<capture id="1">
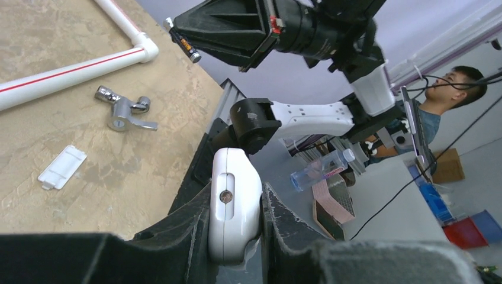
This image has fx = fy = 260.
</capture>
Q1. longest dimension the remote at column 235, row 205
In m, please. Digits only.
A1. 0.046

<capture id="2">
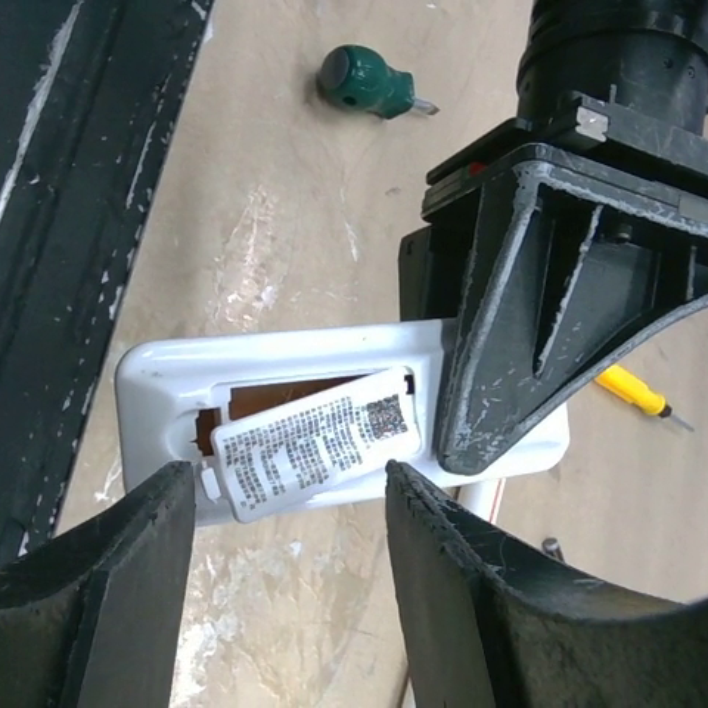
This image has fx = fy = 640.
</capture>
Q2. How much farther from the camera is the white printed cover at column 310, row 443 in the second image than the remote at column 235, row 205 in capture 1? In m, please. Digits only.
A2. 0.065

